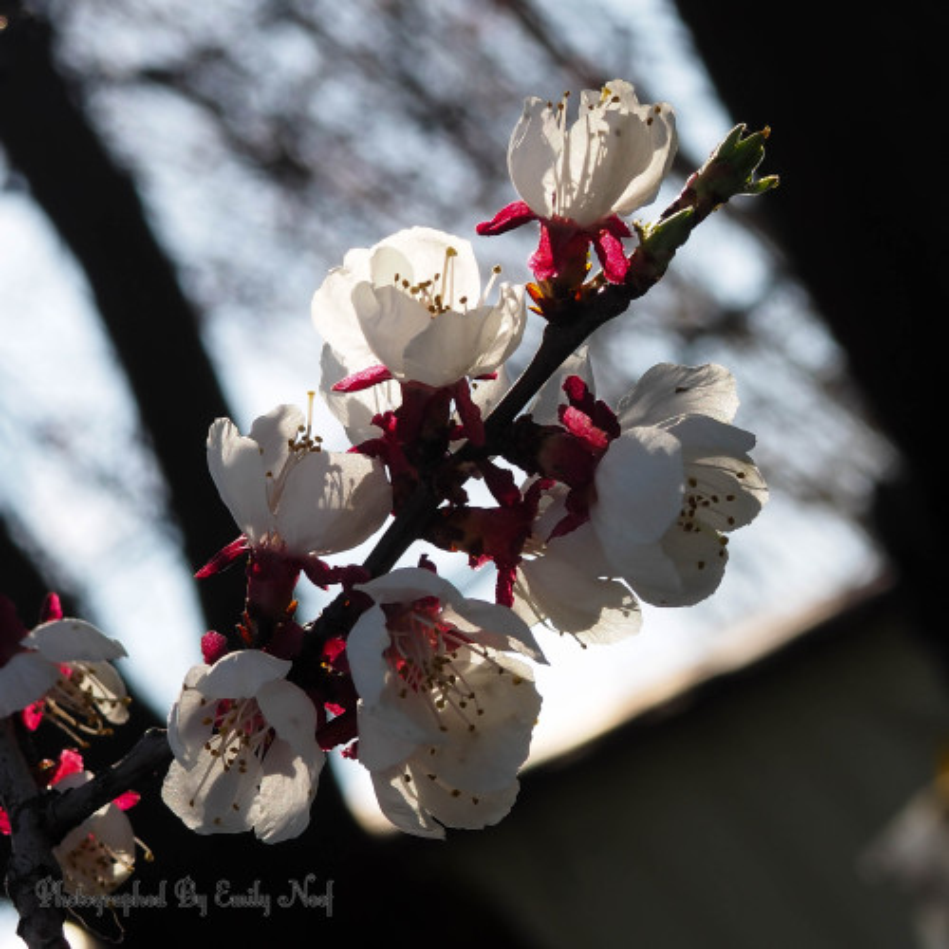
[request] How long is the blossom facing camera at (441, 703), measured along its longest visible side in cm? No need to be exact.
[reply] around 3 centimetres
[request] how wide would u say the apricot blossom cluster at (414, 473) is
Answer in cm. No need to be exact.
[reply] around 5 centimetres
[request] Roughly how long would you say the apricot blossom cluster at (414, 473) is in cm? No need to be exact.
[reply] around 9 centimetres
